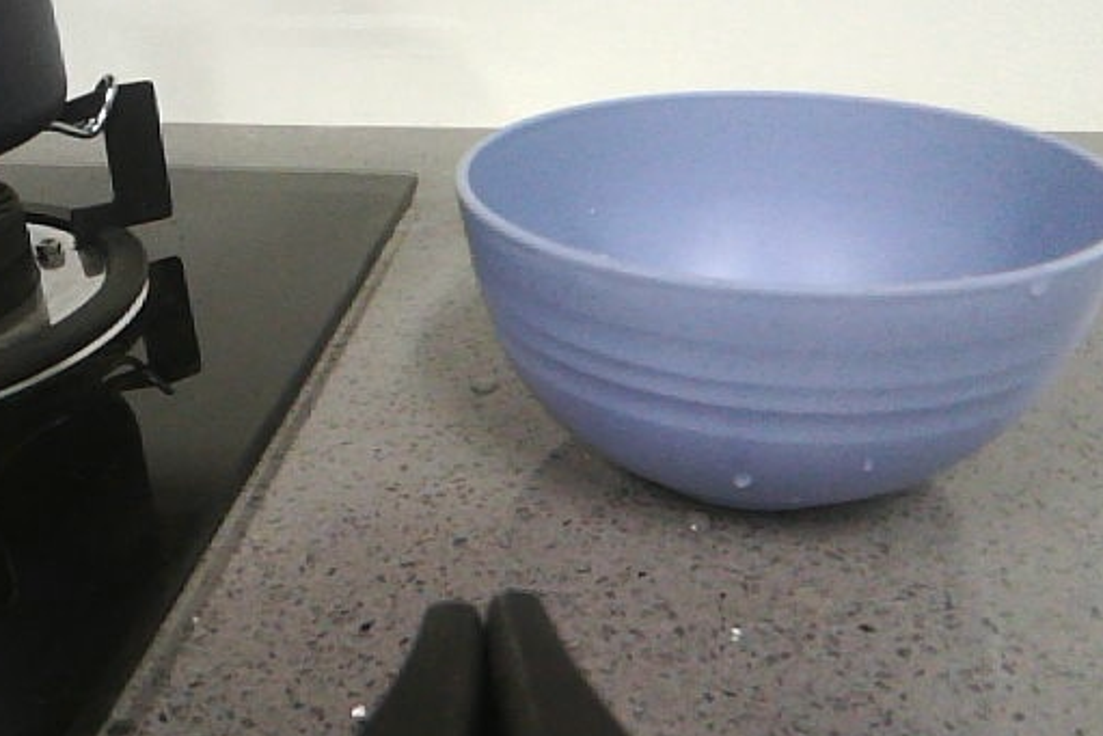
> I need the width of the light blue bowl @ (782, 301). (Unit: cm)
12.0 centimeters
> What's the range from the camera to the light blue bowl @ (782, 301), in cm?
18.3 centimeters
